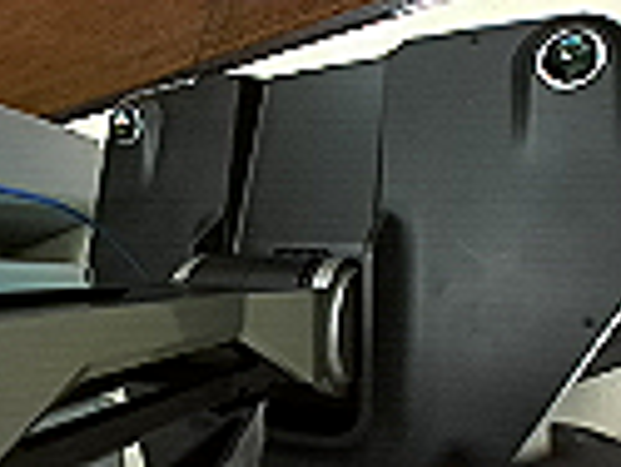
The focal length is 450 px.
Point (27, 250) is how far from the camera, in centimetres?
94.3 cm.
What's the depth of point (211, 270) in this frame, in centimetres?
40.5 cm.
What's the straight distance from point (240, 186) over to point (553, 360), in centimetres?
38.1 cm.
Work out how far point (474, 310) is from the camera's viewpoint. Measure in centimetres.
39.2 cm.
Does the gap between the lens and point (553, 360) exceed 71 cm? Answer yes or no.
No.
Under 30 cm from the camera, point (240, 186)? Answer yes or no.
No.
